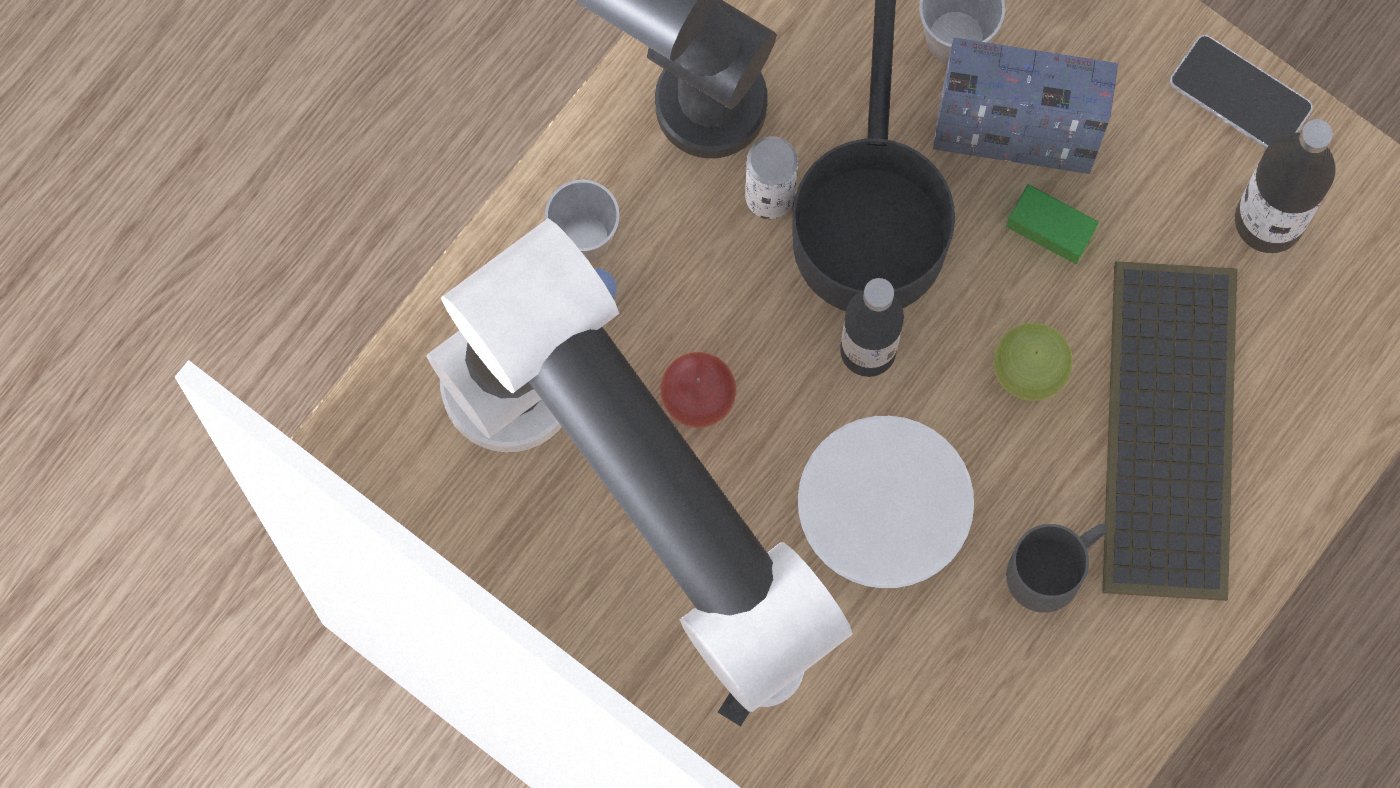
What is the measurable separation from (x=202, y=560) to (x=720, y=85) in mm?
1303

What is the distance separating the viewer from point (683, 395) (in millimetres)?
3707

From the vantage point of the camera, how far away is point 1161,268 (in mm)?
3797

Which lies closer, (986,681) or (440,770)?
(986,681)

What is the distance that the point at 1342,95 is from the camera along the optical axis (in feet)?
15.622

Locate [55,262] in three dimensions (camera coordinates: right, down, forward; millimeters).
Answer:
(-851, -174, 4707)

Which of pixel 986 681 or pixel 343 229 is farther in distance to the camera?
pixel 343 229

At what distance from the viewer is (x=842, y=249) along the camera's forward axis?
12.506 ft

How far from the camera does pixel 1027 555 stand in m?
3.734

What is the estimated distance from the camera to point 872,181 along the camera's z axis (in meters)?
3.830

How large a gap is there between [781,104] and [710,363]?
0.322m

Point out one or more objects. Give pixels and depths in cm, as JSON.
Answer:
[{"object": "bottle", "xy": [1286, 189], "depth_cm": 362.3}, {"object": "pot", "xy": [873, 203], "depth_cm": 382.4}]

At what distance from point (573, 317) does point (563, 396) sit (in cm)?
7.5

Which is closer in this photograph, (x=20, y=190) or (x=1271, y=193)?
(x=1271, y=193)

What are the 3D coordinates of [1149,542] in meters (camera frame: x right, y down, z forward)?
(0.470, 0.155, 3.727)

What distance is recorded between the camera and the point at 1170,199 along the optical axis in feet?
12.563

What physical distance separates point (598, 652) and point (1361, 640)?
4.258 ft

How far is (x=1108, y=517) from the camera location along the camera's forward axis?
3734mm
